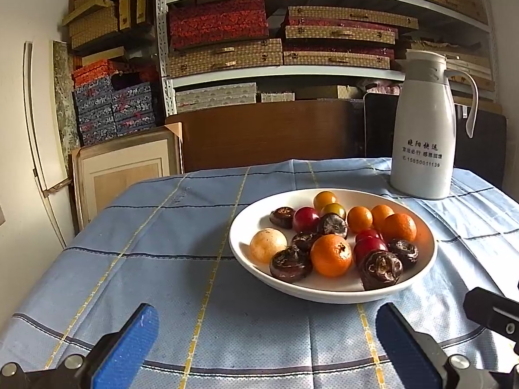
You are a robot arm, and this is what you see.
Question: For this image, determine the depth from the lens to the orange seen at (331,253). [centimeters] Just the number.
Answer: 25.7

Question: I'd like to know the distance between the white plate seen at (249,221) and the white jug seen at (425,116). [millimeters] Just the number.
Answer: 385

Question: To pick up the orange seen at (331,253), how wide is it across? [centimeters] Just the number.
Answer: 4.3

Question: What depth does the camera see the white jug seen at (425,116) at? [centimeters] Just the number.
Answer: 40.4

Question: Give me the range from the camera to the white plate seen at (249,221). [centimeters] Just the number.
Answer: 37.0

